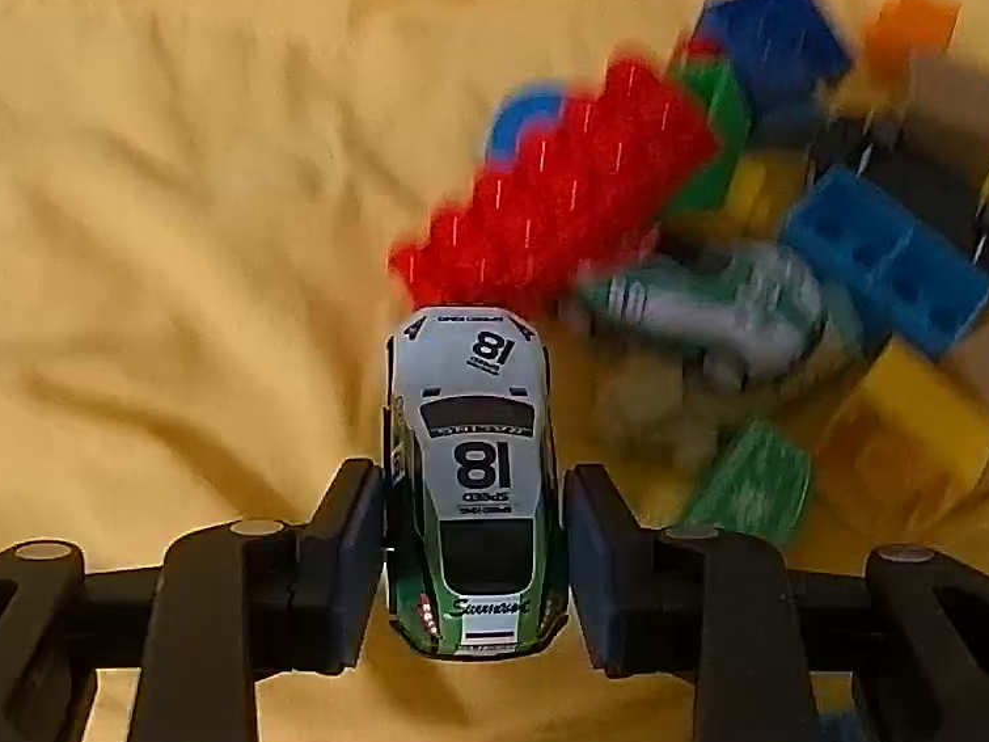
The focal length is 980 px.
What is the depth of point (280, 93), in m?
0.237
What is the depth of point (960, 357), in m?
0.182
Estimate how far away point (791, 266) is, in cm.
18.4
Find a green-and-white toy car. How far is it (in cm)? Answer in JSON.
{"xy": [474, 490], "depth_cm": 13.5}
